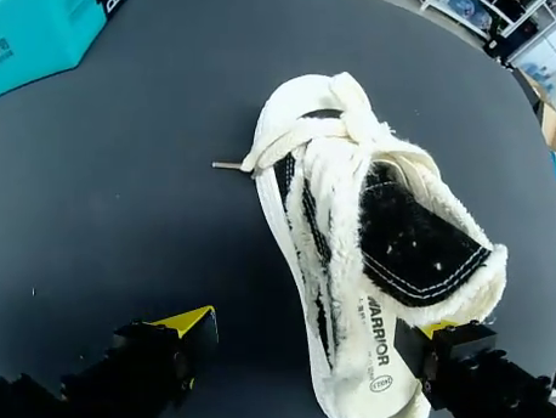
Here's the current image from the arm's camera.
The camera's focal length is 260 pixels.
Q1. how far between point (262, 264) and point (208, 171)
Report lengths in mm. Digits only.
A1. 76

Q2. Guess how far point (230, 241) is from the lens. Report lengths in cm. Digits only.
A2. 16.9

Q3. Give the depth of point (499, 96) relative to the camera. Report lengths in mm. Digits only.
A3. 300

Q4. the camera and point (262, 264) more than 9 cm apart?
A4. Yes.

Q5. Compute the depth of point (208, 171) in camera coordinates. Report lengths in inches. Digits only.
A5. 7.1

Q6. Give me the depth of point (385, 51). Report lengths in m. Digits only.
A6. 0.255

